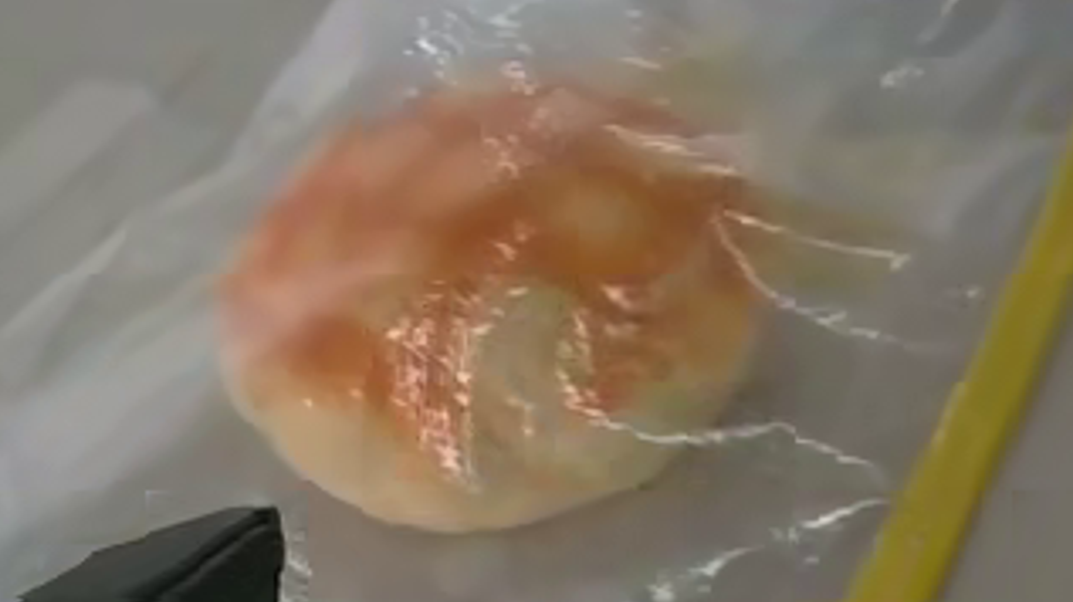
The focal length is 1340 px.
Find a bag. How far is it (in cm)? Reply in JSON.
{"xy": [590, 285], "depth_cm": 20.8}
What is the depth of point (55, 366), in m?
0.246
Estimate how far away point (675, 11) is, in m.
0.256
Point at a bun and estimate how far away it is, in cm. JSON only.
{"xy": [492, 309], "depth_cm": 20.8}
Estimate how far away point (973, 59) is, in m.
0.239
